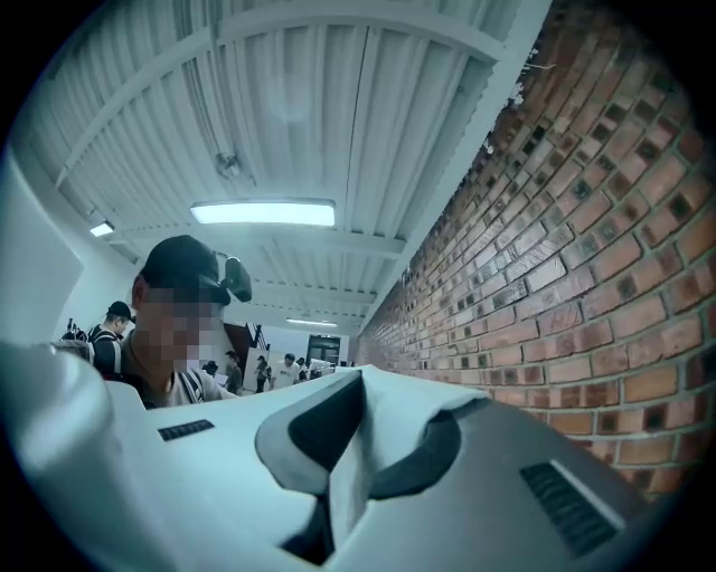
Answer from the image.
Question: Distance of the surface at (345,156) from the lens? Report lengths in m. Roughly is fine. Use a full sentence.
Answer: Looking through the camera, the surface at (345,156) is about 1.0 m away.

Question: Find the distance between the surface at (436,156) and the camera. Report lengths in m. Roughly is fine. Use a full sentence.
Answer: The estimated depth of the surface at (436,156) from the camera is 1.0 m.

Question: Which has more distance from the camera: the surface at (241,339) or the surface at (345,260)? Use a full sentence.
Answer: For the surface at (345,260) versus the surface at (241,339), the deeper object is the surface at (241,339).

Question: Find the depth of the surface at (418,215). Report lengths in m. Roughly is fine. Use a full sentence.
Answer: Along the camera's viewing axis, the surface at (418,215) is 1.5 m out.

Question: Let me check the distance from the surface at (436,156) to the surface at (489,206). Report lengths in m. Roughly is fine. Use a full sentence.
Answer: The direct distance between the surface at (436,156) and the surface at (489,206) works out to 0.8 m.

